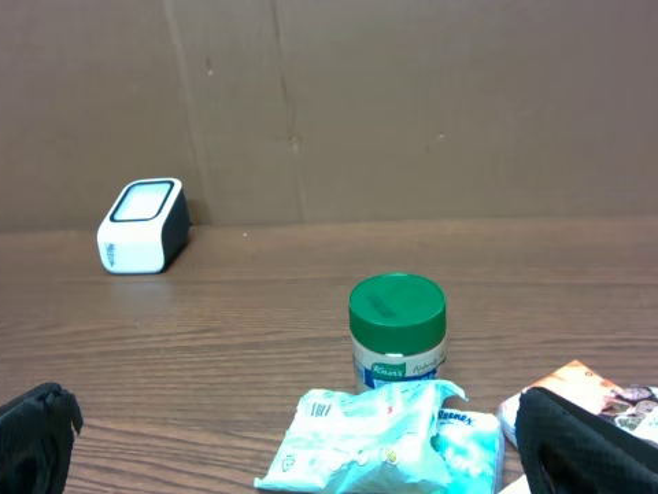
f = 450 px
Is distance camera to the surface at (381, 213) smaller than 40 centimeters?
No.
I need the depth offset of the surface at (103, 255) relative to the surface at (3, 395), please. (Unit: cm) A rough figure will do.
Roughly 18 centimeters.
From the surface at (454, 453), how far is the surface at (3, 395)? (Unit: cm) A rough figure will do.
Roughly 38 centimeters.
Compute the depth of the surface at (398, 173) in camera coordinates. (Unit: cm) A rough figure will do.
Roughly 60 centimeters.
What depth would a depth sensor at the camera report for the surface at (533, 405)? (Unit: cm) A rough figure will do.
Roughly 9 centimeters.
Say the depth of the surface at (398, 37). (Unit: cm) A rough figure will do.
Roughly 52 centimeters.
